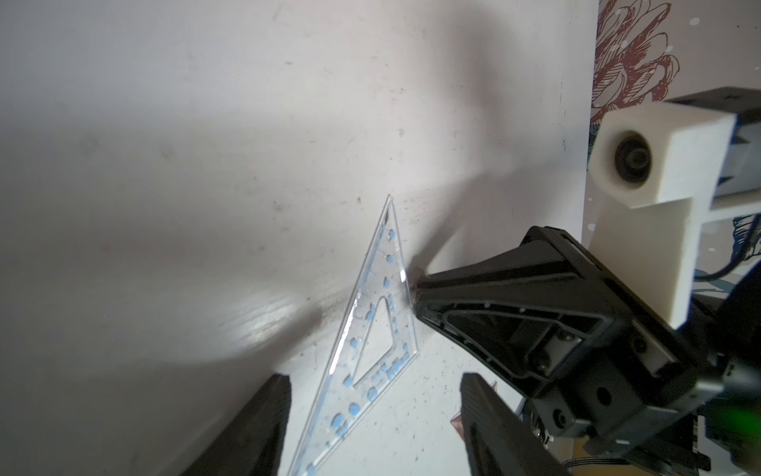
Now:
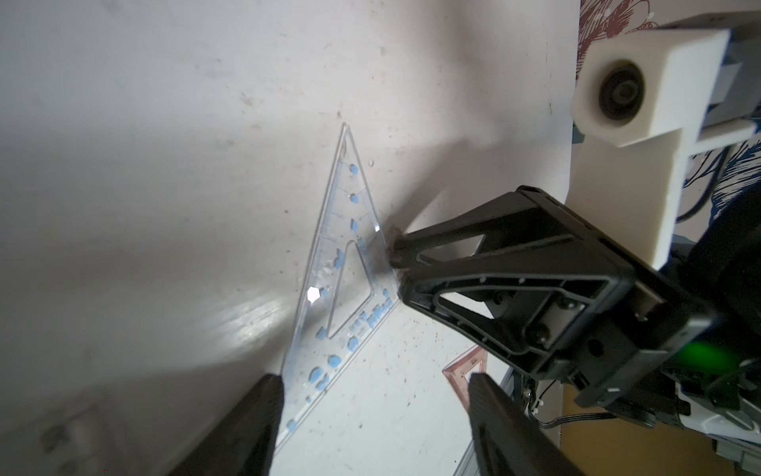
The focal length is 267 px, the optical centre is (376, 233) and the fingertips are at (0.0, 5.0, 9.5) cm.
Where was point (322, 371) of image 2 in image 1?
[343, 417]
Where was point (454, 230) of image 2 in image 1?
[476, 275]
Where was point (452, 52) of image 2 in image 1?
[471, 94]
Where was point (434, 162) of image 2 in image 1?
[455, 199]
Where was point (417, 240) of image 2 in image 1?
[440, 282]
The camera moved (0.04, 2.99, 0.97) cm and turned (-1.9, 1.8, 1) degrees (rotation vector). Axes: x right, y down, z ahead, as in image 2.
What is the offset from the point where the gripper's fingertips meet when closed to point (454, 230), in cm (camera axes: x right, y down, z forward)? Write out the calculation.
In image 1: (476, 275)
Lens distortion: small, but non-square pixels can throw off triangulation
Estimated depth ≈ 12.9 cm
Right of the camera = (x − centre x) × depth / focal length = (454 − 376) × 12.9 / 267 = 3.8 cm
Down from the camera = (y − centre y) × depth / focal length = (230 − 233) × 12.9 / 267 = -0.1 cm
From the fingertips = (right, down, depth) − fingertips = (3.8, -0.1, 12.9) − (0.0, 5.0, 9.5) = (3.8, -5.1, 3.4) cm
Would the fingertips close on that exact spot? no
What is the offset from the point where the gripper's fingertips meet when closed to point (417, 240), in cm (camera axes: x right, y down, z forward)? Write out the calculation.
In image 1: (440, 282)
Lens distortion: small, but non-square pixels can throw off triangulation
Estimated depth ≈ 13.1 cm
Right of the camera = (x − centre x) × depth / focal length = (417 − 376) × 13.1 / 267 = 2.0 cm
Down from the camera = (y − centre y) × depth / focal length = (240 − 233) × 13.1 / 267 = 0.3 cm
From the fingertips = (right, down, depth) − fingertips = (2.0, 0.3, 13.1) − (0.0, 5.0, 9.5) = (2.0, -4.7, 3.6) cm
Would the fingertips close on that exact spot? no
